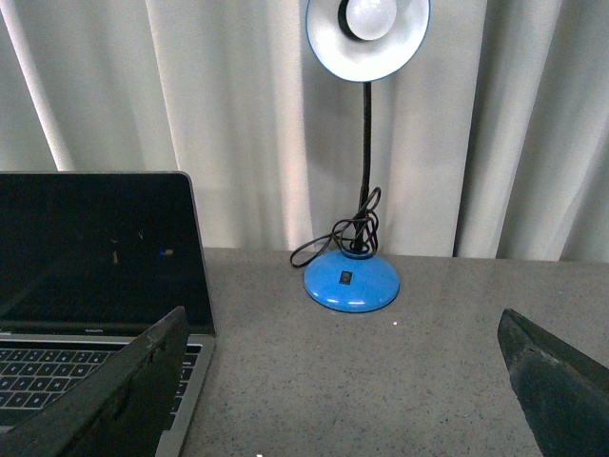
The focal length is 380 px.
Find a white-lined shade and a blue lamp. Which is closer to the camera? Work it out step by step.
White-lined shade: at (365, 61), depth ≈ 38.2 cm
Blue lamp: at (352, 280), depth ≈ 52.2 cm
Compare the depths: 38.2 < 52.2
Answer: white-lined shade
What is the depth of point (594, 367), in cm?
7.6
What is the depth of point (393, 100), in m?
0.511
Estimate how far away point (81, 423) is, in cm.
6.1
